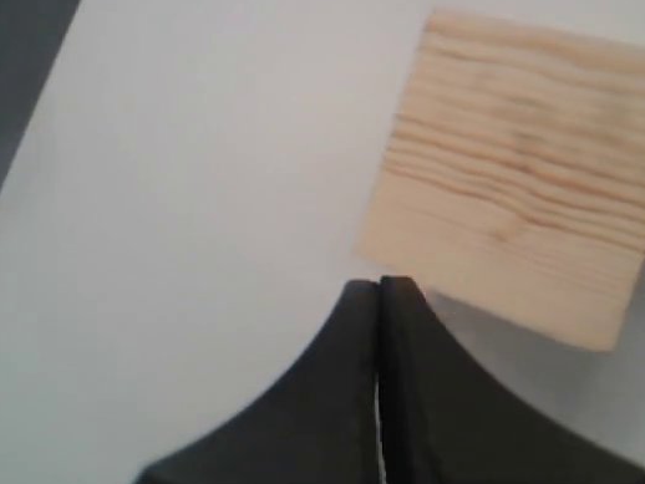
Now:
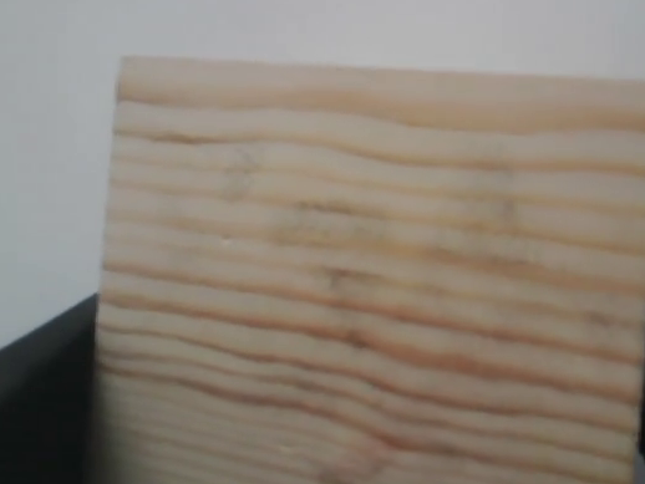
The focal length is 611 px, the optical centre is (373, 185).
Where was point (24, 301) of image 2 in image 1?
[258, 138]
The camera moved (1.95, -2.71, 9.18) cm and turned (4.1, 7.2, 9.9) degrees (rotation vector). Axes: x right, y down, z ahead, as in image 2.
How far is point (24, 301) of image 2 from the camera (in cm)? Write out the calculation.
Match in image 1: (258, 138)
Lens distortion: small
With the camera's turn undone = (258, 138) rotated by (-4.1, -7.2, -9.9) degrees = (174, 209)
Shift in x = 174 − 24 = 150 px
Pixels from centre = 174 − 373 = -199 px
Depth = (focal length × move right − pixels from centre × move ahead) ÷ shift = (611 × 1.95 − (-199) × 9.18) ÷ 150 = (1191.45 − (-1826.82)) ÷ 150 = 3018.27 ÷ 150 = 20.1 cm
